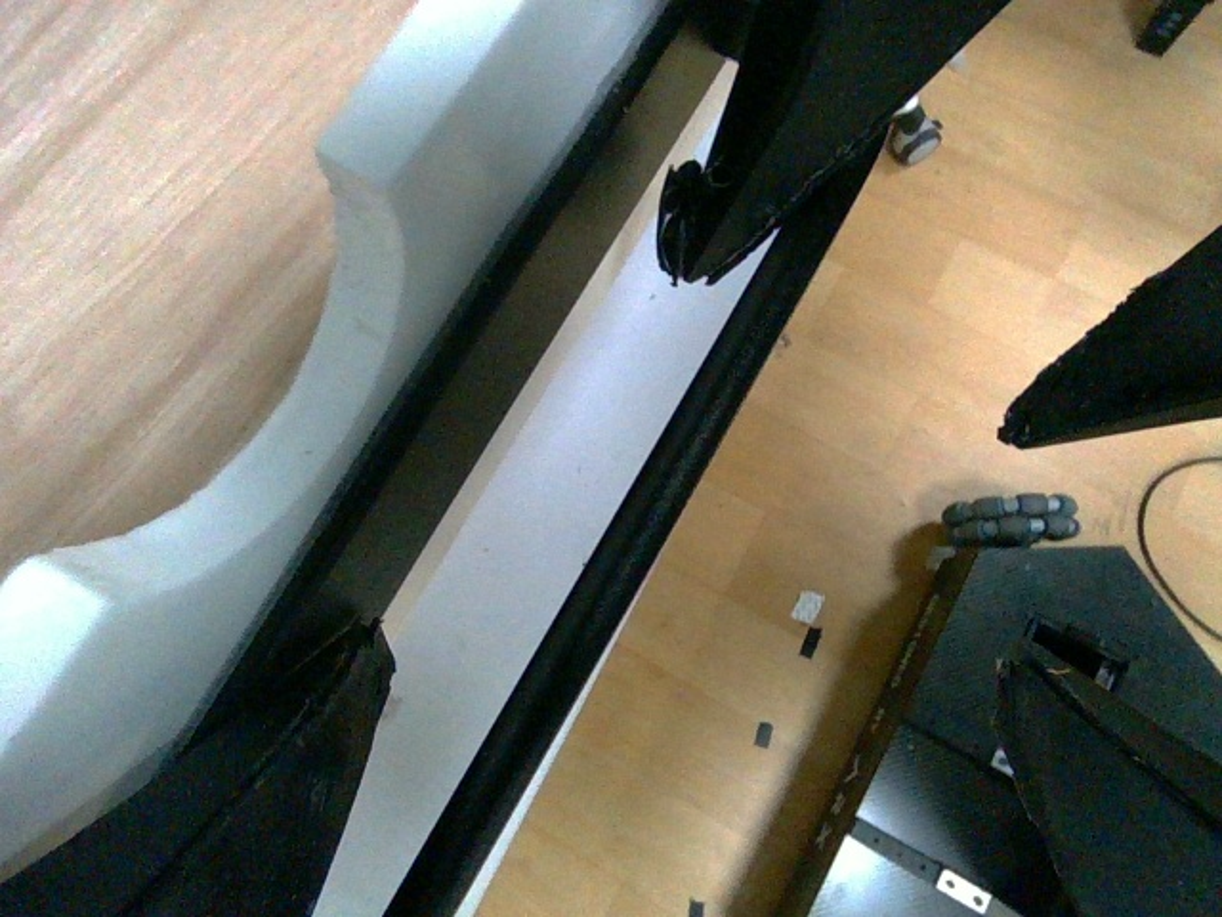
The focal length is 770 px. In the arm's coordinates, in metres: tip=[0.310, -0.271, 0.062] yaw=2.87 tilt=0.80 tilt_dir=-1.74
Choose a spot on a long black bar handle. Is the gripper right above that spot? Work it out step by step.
Long black bar handle: at (631, 554)
Spot straight below the gripper: (680, 677)
Offset right in the picture: about -0.006 m
Offset up in the picture: about 0.010 m
Picture right, in the arm's axes = (cos(yaw), sin(yaw)) = (cos(2.87), sin(2.87)) = (-0.963, 0.268)
Picture up, in the arm's axes = (-sin(yaw), cos(yaw)) = (-0.268, -0.963)
Move = offset right * picture right + offset up * picture up = -0.006 * (-0.963, 0.268) + 0.010 * (-0.268, -0.963) = (0.003, -0.011) m
New position = tip + move = (0.310, -0.271) + (0.003, -0.011) = (0.313, -0.282) m
Length of the move = sqrt(0.003^2 + (-0.011)^2) = 0.011 m
Lined up (within 0.02 m)? 0.011 < 0.02, so yes
